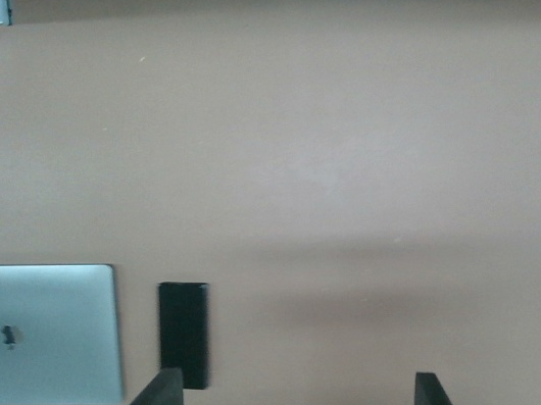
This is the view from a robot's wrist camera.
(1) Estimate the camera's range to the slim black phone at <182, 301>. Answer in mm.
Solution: Approximately 571 millimeters.
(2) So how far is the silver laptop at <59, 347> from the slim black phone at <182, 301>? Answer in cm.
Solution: Approximately 20.0 centimeters.
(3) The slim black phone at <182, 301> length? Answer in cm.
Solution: Approximately 15.8 centimeters.
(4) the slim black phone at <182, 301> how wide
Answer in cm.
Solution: Approximately 7.2 centimeters.
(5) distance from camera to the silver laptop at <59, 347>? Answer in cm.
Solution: Approximately 58.1 centimeters.
